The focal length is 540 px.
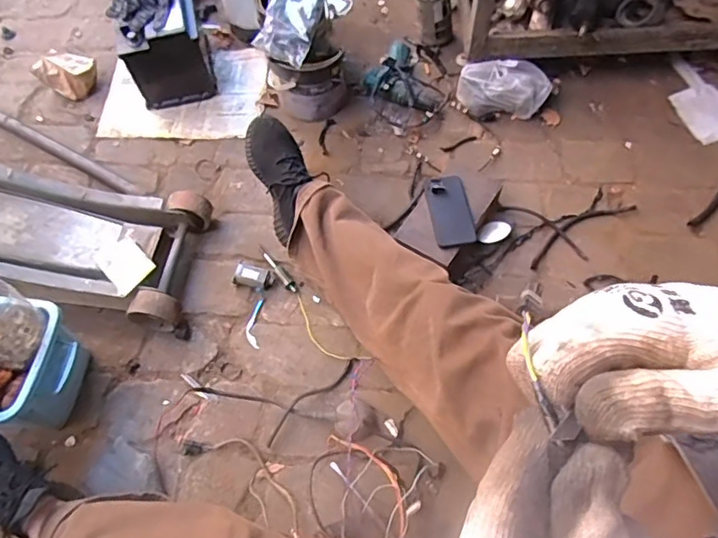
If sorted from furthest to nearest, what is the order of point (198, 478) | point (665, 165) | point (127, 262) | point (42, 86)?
1. point (42, 86)
2. point (665, 165)
3. point (127, 262)
4. point (198, 478)

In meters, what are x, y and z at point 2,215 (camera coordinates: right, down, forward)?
(-0.642, -0.097, 0.968)

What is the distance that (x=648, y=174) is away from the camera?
1.099 metres

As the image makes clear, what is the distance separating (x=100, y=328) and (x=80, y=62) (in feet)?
2.046

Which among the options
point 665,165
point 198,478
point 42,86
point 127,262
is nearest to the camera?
point 198,478

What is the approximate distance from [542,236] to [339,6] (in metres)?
0.748

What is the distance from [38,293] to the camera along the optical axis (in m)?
0.933

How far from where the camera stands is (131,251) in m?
0.969

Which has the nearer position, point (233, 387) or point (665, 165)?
point (233, 387)

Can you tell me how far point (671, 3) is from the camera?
1.131 m

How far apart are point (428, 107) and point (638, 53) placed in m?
0.473

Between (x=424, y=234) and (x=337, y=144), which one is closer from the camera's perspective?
(x=424, y=234)

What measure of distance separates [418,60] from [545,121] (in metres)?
0.315

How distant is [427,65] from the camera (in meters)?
1.219

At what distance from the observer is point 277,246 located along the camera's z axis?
104.3 cm

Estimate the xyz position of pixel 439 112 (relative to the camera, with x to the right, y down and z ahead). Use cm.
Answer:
(17.6, -34.2, 117.1)

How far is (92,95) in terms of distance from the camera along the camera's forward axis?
4.001 feet

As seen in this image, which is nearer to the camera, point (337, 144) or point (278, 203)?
point (278, 203)

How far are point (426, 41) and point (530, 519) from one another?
1.251 meters

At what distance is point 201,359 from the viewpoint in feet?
3.155

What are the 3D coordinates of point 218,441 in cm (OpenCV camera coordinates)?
(-23.3, 28.8, 89.3)

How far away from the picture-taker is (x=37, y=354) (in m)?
0.817

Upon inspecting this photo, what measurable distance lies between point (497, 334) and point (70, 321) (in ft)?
2.543
